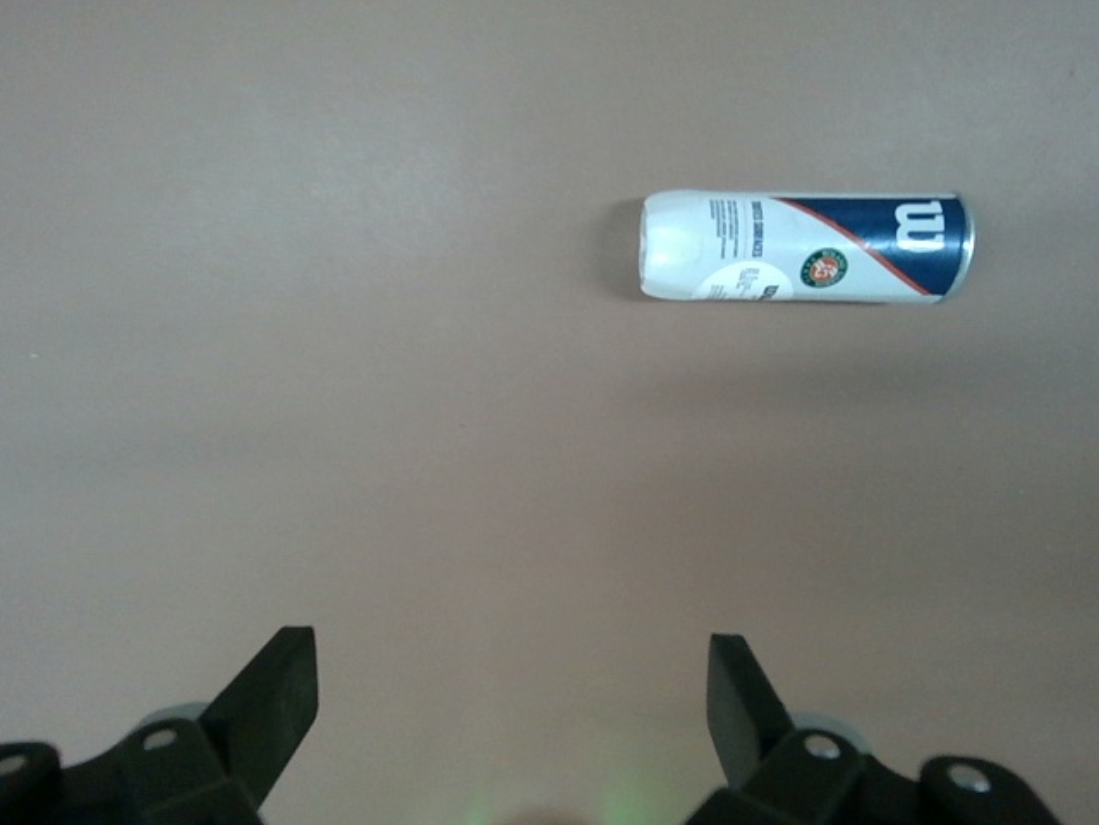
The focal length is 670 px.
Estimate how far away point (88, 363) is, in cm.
55.9
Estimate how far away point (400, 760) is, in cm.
67.0
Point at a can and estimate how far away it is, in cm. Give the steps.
Pixel: (711, 244)
Endpoints: (641, 245), (972, 248)
Apparent size = sqrt((972 - 641)**2 + (248 - 245)**2) = 331 px
Actual size ~ 21.5 cm
Depth = focal length * actual size / apparent size = 670 * 21.5 / 331 = 43.5 cm
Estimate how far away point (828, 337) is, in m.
0.52
